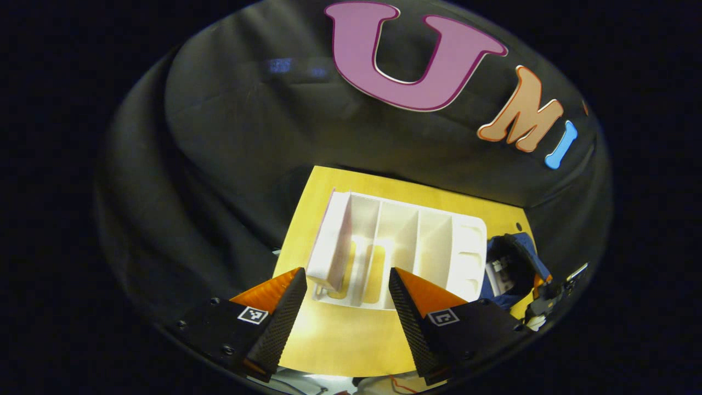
Say the depth of point <328, 154>. Report lengths in cm. Tell me briefly.
Close to 50.4 centimeters.
Say the depth of point <257, 155>. Report lengths in cm. Tell me briefly.
Close to 40.5 centimeters.
Say the depth of point <272, 310>. Report lengths in cm. Tell me briefly.
Close to 7.3 centimeters.
Say the depth of point <407, 128>. Report lengths in cm. Tell me briefly.
Close to 36.4 centimeters.
Say the depth of point <458, 220>. Report lengths in cm. Tell me briefly.
Close to 32.7 centimeters.
